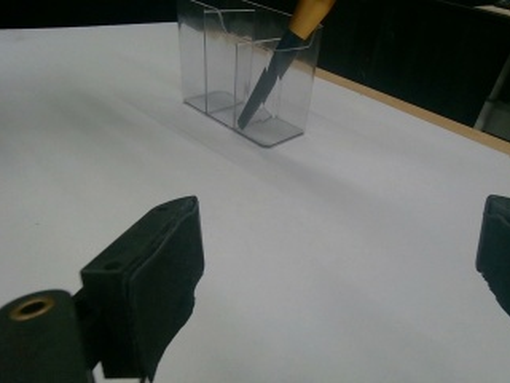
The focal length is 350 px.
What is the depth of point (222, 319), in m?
0.170
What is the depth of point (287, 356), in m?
0.160
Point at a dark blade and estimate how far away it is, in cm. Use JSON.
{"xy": [289, 43], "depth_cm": 28.0}
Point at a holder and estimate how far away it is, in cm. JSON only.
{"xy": [235, 23], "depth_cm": 30.9}
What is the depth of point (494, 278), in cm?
8.7
